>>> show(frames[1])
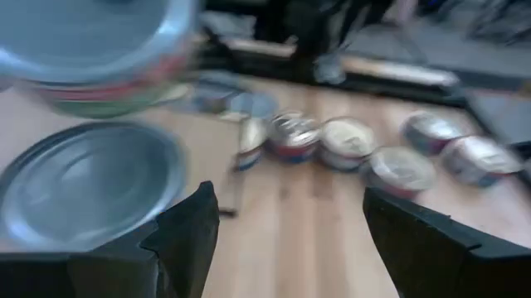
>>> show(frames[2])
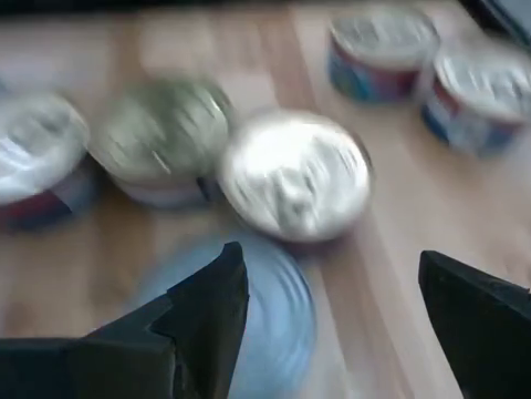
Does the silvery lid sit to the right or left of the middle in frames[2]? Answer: Left
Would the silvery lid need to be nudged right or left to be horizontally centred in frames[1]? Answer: Left
